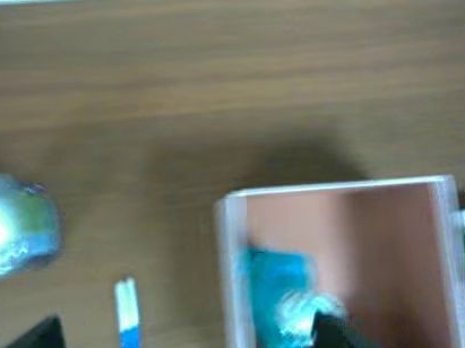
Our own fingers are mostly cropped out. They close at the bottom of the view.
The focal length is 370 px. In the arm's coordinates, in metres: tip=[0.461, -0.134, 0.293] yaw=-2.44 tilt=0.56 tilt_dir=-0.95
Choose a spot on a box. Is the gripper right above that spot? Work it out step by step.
Box: at (375, 229)
Going straight down, the gripper lands at: (177, 264)
Error right in the picture ≈ 0.220 m
Error up in the picture ≈ 0.040 m
Picture right, in the arm's axes = (cos(yaw), sin(yaw)) = (cos(-2.44), sin(-2.44)) = (-0.764, -0.645)
Picture up, in the arm's axes = (-sin(yaw), cos(yaw)) = (0.645, -0.764)
Move = error right * picture right + error up * picture up = 0.220 * (-0.764, -0.645) + 0.040 * (0.645, -0.764) = (-0.142, -0.172) m
Goal = tip + move = (0.461, -0.134) + (-0.142, -0.172) = (0.319, -0.306) m
Distance to move = sqrt((-0.142)^2 + (-0.172)^2) = 0.223 m
Lined up (within 0.02 m)? 0.223 >= 0.02, so no
